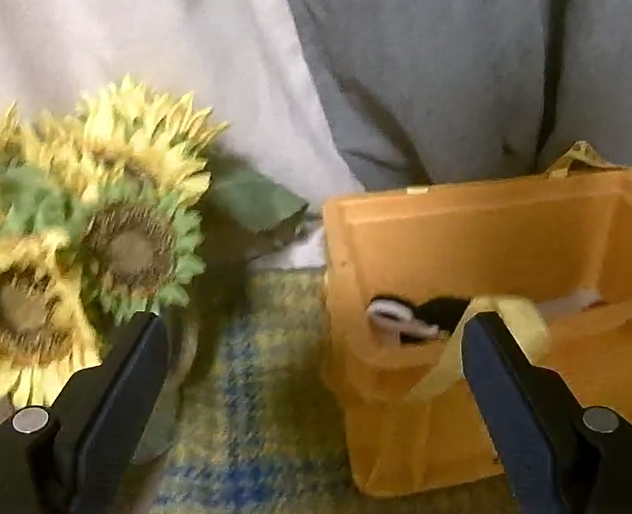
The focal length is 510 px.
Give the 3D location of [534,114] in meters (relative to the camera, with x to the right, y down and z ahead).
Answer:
(0.195, -0.121, 0.407)

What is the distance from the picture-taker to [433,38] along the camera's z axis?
34.3 cm

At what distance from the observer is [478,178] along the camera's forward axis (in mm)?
432

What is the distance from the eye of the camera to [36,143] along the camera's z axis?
23.7cm

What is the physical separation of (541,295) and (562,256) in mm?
44

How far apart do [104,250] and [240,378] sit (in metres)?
0.238

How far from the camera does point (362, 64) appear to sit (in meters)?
0.389

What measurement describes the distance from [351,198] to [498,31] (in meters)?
0.180

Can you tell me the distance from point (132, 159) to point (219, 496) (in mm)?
237

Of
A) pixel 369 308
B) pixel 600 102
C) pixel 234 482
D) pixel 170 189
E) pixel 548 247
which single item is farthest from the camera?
pixel 548 247

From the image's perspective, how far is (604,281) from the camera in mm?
442

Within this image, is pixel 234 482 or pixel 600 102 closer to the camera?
pixel 234 482

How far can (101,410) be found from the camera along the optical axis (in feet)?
0.268

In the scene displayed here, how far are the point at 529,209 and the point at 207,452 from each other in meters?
0.327

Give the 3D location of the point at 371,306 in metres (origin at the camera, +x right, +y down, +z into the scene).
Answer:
(0.030, 0.027, 0.274)

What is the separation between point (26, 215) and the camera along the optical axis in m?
0.201

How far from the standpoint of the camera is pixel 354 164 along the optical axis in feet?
1.653

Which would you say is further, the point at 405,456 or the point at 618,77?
the point at 618,77

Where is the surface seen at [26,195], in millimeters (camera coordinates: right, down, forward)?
(-136, -25, 210)

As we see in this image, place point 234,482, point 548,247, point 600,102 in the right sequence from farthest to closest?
point 548,247 → point 600,102 → point 234,482

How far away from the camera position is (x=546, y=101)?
1.337 feet

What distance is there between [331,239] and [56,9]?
0.922 ft
